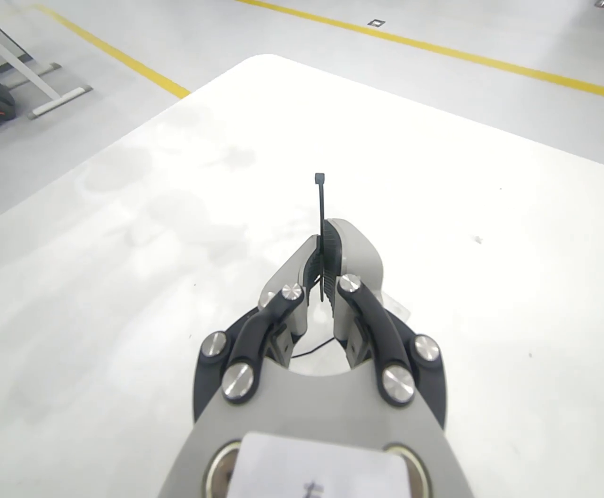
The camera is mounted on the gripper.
i need the depth for pixel (355, 246)
Options: 17.1 cm | 10.1 cm
Answer: 10.1 cm
Depth to pixel (264, 353), please.
Options: 6.9 cm | 3.5 cm
Answer: 6.9 cm
distance from camera to pixel (279, 185)?
Options: 12.7 cm | 2.7 cm | 5.9 cm | 27.5 cm
Answer: 27.5 cm
What is the depth value of pixel (71, 225)?
Options: 16.4 cm | 26.7 cm | 43.3 cm | 10.1 cm
Answer: 26.7 cm
Would you say pixel (535, 409) sits under 12 cm away from the camera?
Options: No | Yes
Answer: No
What's the distance to pixel (285, 315) from the camera position?
Options: 4.2 cm | 7.9 cm
Answer: 7.9 cm
how far between pixel (524, 304) and pixel (264, 353)
Options: 5.4 cm | 11.3 cm | 23.7 cm
Answer: 23.7 cm
Pixel (71, 225) and pixel (535, 409): distance?
Options: 204.7 cm | 102.2 cm | 51.1 cm
Answer: 51.1 cm
